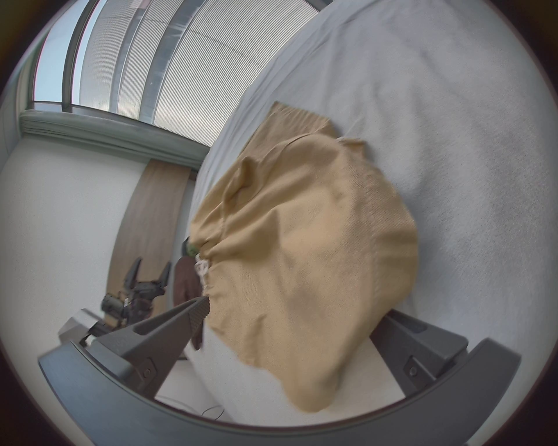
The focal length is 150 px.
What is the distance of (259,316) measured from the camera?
0.169 meters

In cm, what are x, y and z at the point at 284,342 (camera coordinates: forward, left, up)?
(13.4, -0.6, -12.6)

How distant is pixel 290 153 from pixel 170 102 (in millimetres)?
1340

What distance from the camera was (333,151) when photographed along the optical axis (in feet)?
0.331

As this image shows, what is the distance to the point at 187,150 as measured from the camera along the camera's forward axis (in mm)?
1056

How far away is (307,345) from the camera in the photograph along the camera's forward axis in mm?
110

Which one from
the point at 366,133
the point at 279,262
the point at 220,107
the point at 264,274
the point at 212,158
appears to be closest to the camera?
the point at 366,133

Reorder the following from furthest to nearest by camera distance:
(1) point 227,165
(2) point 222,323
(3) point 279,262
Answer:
(1) point 227,165
(2) point 222,323
(3) point 279,262

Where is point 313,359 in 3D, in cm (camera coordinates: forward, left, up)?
(10.1, -3.0, -11.9)

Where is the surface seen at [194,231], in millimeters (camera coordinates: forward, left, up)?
(379, 231, -23)

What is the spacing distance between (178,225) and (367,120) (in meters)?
1.188

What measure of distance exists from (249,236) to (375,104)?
0.636 ft

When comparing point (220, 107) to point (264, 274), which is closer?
point (264, 274)

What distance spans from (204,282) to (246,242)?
0.810 feet

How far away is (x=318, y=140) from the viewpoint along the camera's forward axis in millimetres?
111

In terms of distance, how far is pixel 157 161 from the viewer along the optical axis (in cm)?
104.6

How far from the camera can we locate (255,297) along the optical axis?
0.182 m

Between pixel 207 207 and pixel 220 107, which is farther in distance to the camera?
pixel 220 107

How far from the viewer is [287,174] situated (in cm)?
14.2

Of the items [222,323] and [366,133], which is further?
[222,323]

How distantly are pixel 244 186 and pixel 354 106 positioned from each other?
16.9cm

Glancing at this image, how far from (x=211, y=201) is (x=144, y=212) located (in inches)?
37.62

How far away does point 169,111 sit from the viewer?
831 mm
